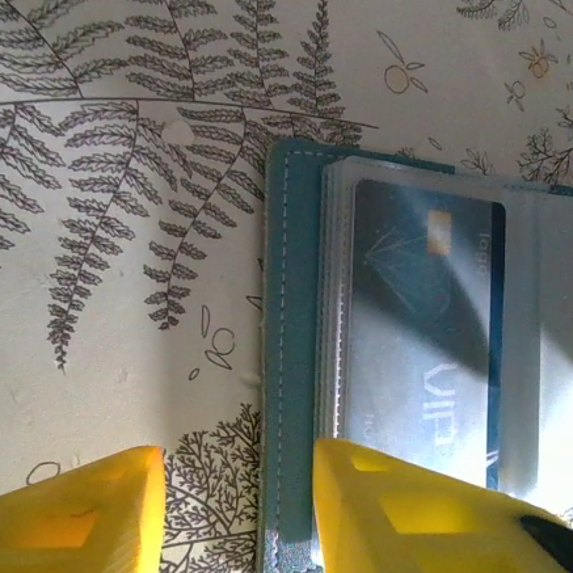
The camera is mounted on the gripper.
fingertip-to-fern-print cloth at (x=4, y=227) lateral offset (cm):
left by 4.5
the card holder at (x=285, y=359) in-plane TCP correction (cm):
right by 1.1, up by 0.5
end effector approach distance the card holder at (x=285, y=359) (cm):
2.8
